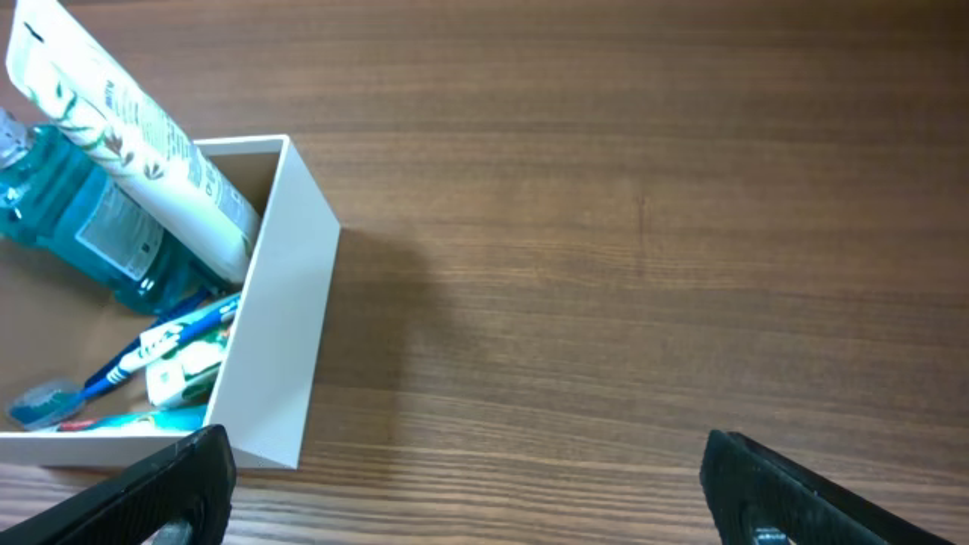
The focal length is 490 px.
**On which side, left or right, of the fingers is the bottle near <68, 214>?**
left

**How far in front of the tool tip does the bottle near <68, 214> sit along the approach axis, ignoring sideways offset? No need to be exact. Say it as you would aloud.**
twenty centimetres

